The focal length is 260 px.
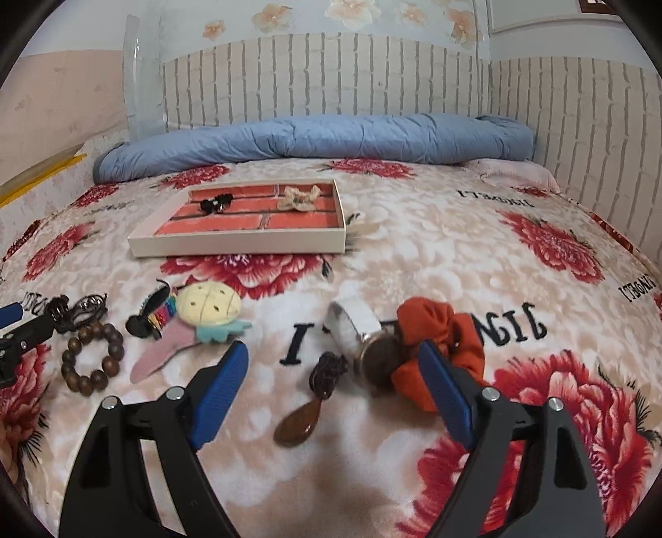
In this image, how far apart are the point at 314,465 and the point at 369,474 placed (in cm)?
3.4

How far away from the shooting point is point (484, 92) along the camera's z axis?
97.8 cm

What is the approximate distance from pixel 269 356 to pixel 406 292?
6.06 inches

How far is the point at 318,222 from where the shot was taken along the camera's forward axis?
0.40 metres

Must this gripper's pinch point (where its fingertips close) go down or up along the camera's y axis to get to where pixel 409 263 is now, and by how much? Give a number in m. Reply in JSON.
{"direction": "up", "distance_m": 0.046}

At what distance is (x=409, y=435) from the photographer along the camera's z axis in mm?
136

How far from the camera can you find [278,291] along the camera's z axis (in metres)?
0.27

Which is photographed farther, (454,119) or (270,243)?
(454,119)

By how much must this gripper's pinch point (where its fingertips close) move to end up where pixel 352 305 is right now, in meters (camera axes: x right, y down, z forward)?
(0.015, -0.010, 0.068)

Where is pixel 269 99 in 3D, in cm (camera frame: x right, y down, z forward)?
(-31.3, -86.7, 104.4)

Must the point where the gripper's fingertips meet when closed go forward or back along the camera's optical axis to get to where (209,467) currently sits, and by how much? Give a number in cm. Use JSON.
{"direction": "back", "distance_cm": 2.1}

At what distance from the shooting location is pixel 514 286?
268 millimetres

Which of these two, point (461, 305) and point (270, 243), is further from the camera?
point (270, 243)

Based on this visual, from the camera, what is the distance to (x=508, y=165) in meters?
0.72

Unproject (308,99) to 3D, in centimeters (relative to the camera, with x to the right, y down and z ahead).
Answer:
(-11.4, -85.8, 105.9)

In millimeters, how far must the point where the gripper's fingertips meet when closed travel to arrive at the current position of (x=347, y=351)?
66

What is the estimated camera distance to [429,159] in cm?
82.1

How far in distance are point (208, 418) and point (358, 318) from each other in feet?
0.44

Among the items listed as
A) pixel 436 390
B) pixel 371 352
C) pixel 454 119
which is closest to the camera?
pixel 436 390

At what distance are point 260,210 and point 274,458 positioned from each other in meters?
0.40

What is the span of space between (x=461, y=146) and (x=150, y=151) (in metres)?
1.22

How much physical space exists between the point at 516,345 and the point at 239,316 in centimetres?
27.3

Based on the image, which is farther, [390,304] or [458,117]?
[458,117]

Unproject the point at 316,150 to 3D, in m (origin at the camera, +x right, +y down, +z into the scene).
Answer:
(-0.052, -0.420, 0.816)

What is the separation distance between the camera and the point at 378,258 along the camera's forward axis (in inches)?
12.63

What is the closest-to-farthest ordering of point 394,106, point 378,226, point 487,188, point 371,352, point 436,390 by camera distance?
point 436,390
point 371,352
point 378,226
point 487,188
point 394,106

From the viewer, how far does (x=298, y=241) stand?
12.39 inches
